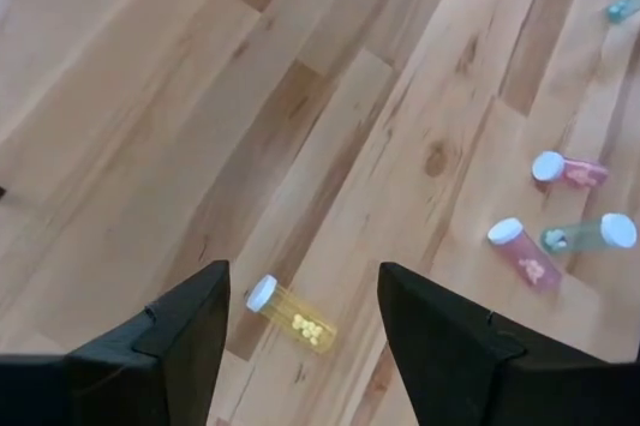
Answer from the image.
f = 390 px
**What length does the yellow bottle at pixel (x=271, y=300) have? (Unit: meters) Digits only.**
0.071

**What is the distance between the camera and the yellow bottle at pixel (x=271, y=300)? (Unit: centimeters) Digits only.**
28.5

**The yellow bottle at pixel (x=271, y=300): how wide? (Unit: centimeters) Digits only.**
2.5

